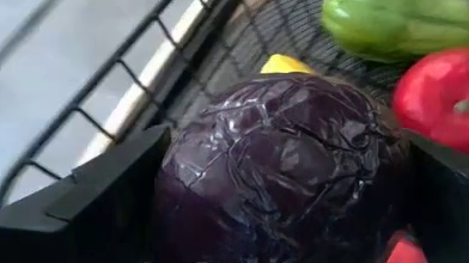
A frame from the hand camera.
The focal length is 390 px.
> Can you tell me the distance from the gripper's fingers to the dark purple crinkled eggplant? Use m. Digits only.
0.036
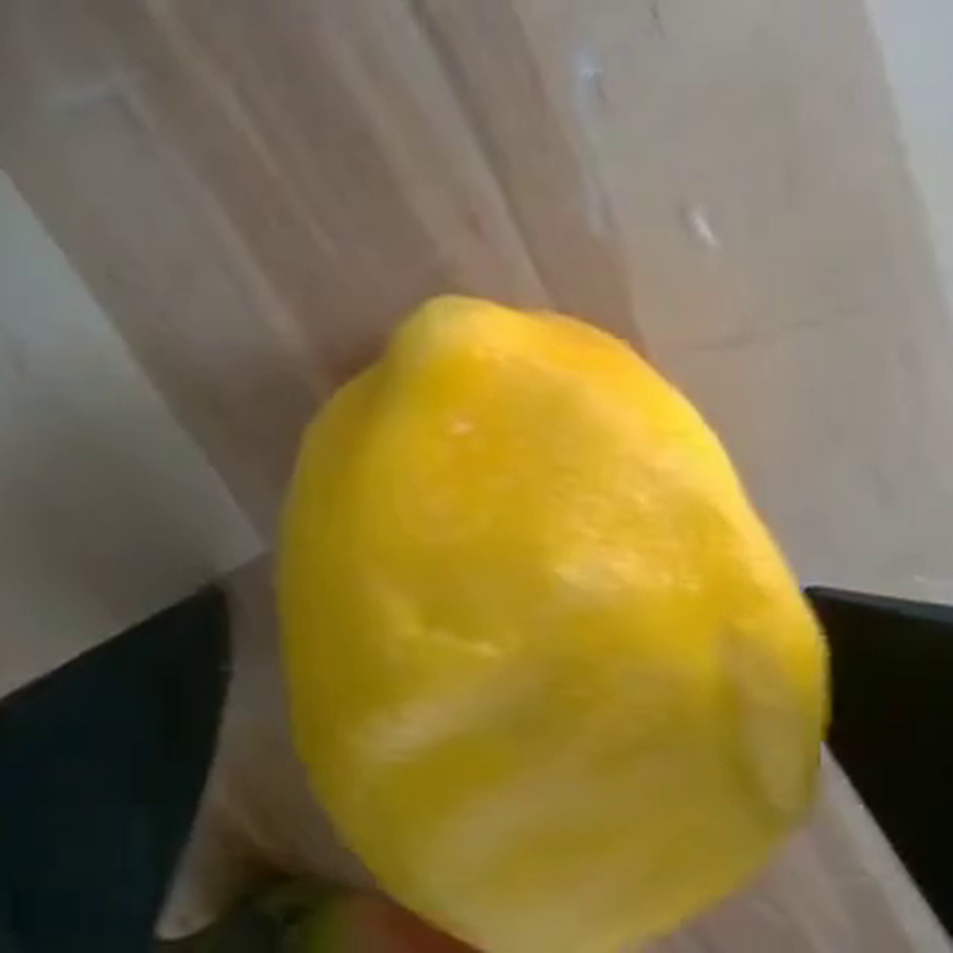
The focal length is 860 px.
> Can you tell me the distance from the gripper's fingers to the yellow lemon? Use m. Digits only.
0.036
